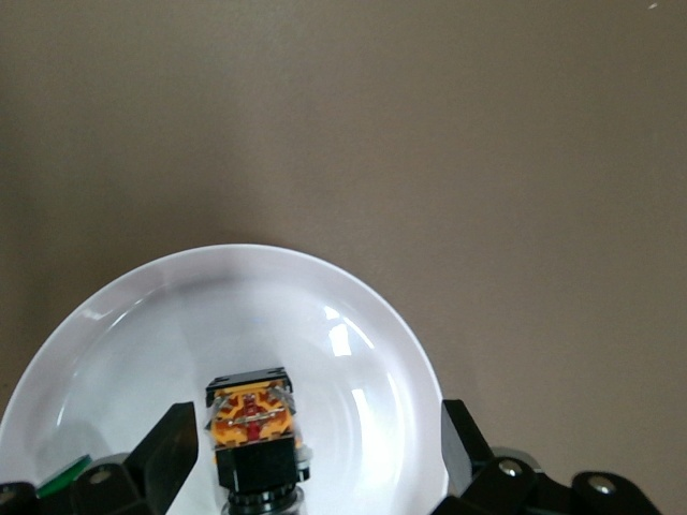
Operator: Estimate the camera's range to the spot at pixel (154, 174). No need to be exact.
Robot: about 7 in
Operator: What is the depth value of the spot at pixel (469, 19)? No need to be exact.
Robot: about 9 in
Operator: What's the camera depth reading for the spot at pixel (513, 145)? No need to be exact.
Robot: about 9 in
